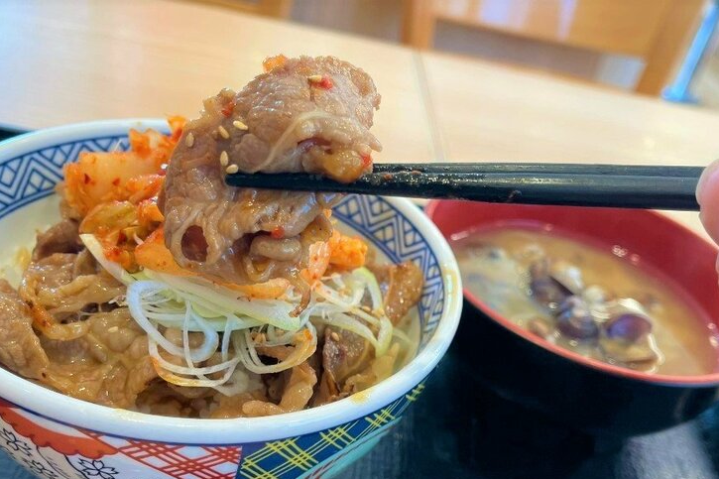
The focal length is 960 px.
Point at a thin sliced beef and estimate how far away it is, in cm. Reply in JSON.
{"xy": [266, 146], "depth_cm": 23.5}
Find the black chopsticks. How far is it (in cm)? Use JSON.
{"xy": [512, 183], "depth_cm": 25.4}
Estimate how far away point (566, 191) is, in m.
0.253
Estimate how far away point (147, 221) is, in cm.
28.0
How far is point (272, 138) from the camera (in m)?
0.235
